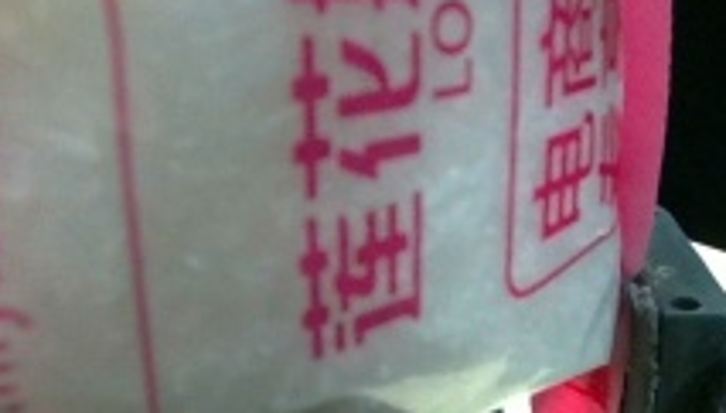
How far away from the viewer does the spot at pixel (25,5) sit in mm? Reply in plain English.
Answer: Close to 45mm.
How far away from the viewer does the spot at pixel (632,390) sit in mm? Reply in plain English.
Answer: Close to 78mm.
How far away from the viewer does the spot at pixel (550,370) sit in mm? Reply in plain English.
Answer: Close to 73mm.
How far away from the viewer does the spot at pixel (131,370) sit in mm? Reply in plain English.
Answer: Close to 54mm.
